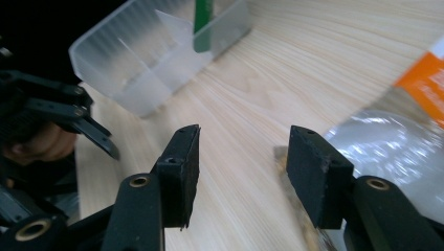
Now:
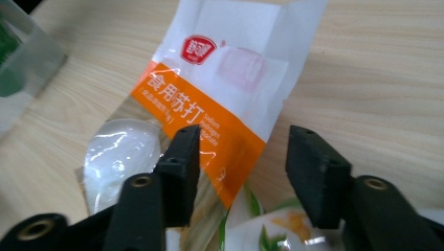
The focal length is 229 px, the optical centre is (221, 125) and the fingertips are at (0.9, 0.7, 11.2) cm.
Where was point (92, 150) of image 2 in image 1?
[334, 133]
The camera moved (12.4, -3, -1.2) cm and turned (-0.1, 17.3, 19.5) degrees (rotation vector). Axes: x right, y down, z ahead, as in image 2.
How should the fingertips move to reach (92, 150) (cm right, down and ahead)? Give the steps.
In image 1: (334, 133)
Lens distortion: small
Without the rotation = (334, 133) rotated by (0.1, -17.3, -19.5) degrees = (255, 108)
Disparity in x = 255 - 92 = 163 px
Pixels from centre = 255 - 221 = 34 px
Depth = (focal length * move right - pixels from centre * move ahead) / disparity = (229 * 12.4 - 34 * (-1.2)) / 163 = (2839.6 - (-40.8)) / 163 = 2880.4 / 163 = 17.7 cm
Right of the camera = (x - centre x) * depth / focal length = (92 - 221) * 17.7 / 229 = -10.0 cm
Down from the camera = (y - centre y) * depth / focal length = (150 - 125) * 17.7 / 229 = 1.9 cm
From the fingertips = (right, down, depth) - fingertips = (-10.0, 1.9, 17.7) - (0.9, 0.7, 11.2) = (-10.9, 1.2, 6.5) cm
Would the fingertips close on that exact spot? no
